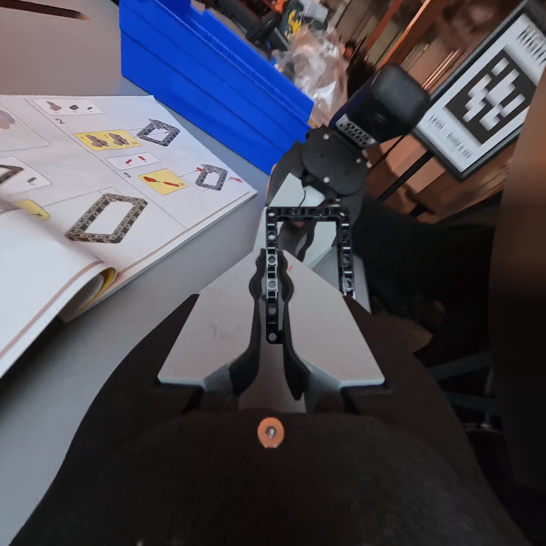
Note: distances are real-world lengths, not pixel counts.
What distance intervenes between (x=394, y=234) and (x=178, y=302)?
36.6 cm

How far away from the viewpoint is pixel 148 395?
60 millimetres

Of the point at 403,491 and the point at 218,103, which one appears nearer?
the point at 403,491

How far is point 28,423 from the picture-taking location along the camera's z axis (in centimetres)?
10.9

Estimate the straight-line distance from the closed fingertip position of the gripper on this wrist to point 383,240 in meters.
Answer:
0.314

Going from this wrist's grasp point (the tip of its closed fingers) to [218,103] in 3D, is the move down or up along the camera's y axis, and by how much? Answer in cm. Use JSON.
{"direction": "up", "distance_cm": 22.8}

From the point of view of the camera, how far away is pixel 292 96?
46.9cm

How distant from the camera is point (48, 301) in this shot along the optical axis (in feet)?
0.344

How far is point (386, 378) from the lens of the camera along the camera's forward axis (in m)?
0.065

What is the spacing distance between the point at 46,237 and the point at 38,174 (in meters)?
0.098

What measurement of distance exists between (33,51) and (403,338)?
63.7 centimetres

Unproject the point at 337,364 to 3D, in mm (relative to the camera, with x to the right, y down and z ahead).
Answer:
(19, 27, 68)

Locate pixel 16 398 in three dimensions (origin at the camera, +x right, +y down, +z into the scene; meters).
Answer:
(-0.125, 0.061, 0.111)

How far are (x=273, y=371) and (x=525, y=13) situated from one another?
939 mm

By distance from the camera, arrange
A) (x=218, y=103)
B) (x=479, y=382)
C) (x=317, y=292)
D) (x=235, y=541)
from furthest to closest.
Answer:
1. (x=218, y=103)
2. (x=479, y=382)
3. (x=317, y=292)
4. (x=235, y=541)

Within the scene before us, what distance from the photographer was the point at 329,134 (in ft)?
0.737

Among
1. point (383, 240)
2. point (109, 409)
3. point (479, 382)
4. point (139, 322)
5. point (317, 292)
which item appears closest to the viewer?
point (109, 409)

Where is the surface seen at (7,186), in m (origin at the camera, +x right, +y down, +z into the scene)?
(-0.182, -0.059, 0.157)

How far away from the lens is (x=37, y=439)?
0.108 meters

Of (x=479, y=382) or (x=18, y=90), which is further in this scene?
(x=479, y=382)

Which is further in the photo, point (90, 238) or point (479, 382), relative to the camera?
point (479, 382)

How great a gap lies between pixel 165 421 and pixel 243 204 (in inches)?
11.22

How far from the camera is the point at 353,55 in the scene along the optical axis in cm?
357.6

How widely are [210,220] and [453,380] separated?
1.215 feet

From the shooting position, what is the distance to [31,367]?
120mm

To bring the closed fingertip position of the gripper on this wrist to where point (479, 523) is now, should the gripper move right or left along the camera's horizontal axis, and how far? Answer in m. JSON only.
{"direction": "right", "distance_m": 0.036}

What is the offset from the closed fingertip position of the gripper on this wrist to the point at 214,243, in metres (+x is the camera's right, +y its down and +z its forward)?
(-0.061, -0.016, 0.089)
